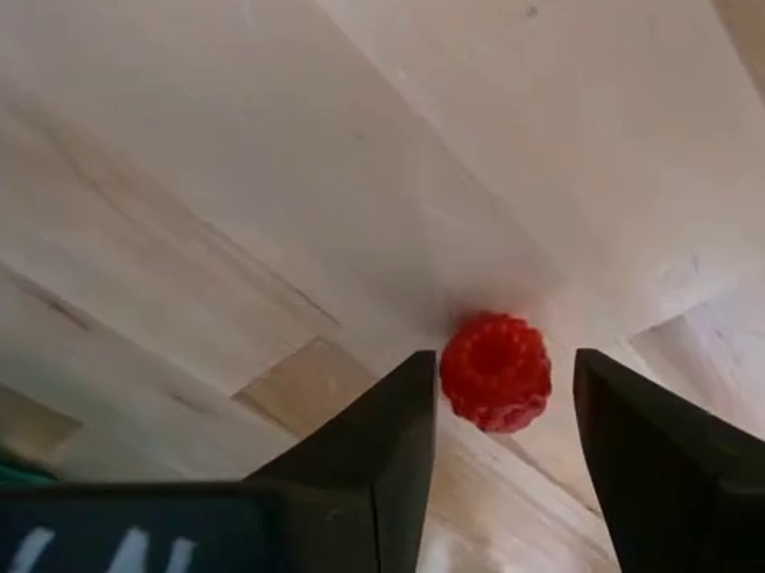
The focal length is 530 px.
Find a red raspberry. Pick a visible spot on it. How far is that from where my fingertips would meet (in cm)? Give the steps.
Where the fingertips would meet: at (512, 371), depth: about 10.9 cm
Red raspberry: at (493, 355), depth: about 10.7 cm
Ahead = object depth - fingertip depth = 10.7 - 10.9 = -0.2 cm
Right of the fingertips: about -0.4 cm
Down from the fingertips: about -0.3 cm
Distance = sqrt(ahead^2 + right^2 + down^2) = sqrt((-0.2)^2 + (-0.4)^2 + (-0.3)^2) = 0.5 cm
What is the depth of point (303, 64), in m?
0.082
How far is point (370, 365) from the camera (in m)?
0.124
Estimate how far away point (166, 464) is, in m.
0.155
